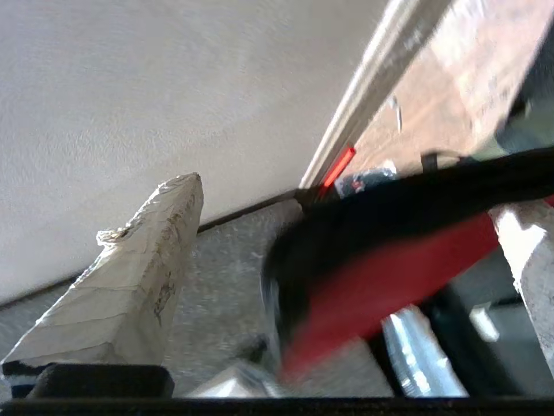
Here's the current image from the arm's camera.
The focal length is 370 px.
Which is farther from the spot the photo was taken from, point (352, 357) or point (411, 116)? Point (352, 357), it's more distant.
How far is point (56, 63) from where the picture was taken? Roughly 0.282 metres.
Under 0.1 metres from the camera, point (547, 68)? no
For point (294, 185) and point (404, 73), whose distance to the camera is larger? Point (294, 185) is more distant.
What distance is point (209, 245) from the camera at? Point (209, 245) sits about 0.750 metres away.
